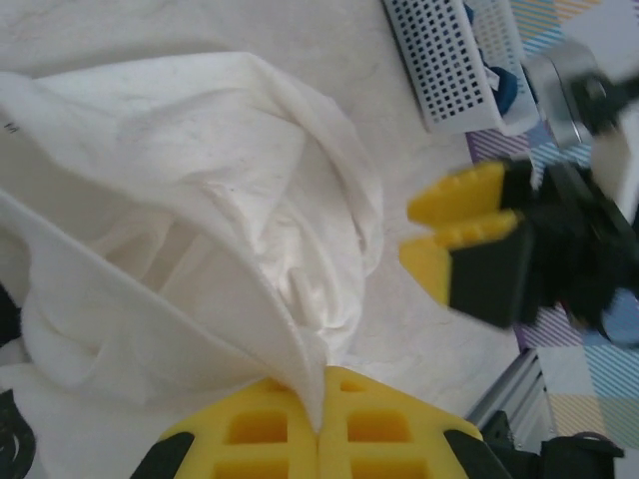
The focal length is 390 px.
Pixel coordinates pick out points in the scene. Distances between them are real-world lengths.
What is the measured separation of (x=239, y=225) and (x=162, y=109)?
85 millimetres

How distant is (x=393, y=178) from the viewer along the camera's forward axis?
1.557ft

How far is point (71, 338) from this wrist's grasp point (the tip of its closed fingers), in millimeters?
125

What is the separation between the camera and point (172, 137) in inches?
9.00

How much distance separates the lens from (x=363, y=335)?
37.6 centimetres

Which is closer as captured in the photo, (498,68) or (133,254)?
(133,254)

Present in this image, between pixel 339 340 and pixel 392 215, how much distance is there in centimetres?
21.6

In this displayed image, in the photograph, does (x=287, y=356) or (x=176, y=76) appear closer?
(x=287, y=356)

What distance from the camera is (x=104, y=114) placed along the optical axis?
21.4cm

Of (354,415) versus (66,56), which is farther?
(66,56)

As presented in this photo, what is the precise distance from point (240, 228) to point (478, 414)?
443 millimetres

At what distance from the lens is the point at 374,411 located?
0.232ft

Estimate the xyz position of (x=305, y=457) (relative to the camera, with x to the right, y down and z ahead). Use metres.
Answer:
(-0.001, 0.032, 0.057)

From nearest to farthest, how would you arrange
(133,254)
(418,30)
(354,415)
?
1. (354,415)
2. (133,254)
3. (418,30)

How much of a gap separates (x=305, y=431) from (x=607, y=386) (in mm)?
788

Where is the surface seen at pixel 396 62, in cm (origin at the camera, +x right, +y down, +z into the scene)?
(11.5, -24.8, 54.1)

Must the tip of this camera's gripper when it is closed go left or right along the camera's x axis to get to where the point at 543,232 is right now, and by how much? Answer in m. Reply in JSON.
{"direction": "right", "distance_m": 0.101}

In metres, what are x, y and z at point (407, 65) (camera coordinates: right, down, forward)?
(0.131, -0.244, 0.543)

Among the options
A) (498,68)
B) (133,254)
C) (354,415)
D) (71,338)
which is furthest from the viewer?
(498,68)

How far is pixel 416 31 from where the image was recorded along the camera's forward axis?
51.1 centimetres

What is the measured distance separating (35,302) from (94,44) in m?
0.175

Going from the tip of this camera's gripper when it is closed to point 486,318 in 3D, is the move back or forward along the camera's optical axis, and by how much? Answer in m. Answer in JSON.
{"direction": "forward", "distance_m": 0.104}

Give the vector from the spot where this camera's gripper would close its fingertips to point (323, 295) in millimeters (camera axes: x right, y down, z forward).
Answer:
(6, 3, 177)

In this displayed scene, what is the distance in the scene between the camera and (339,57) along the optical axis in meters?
0.443

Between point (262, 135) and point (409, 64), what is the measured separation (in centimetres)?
35.5

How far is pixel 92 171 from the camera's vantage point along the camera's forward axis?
187 mm

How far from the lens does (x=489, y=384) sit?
55.1 centimetres
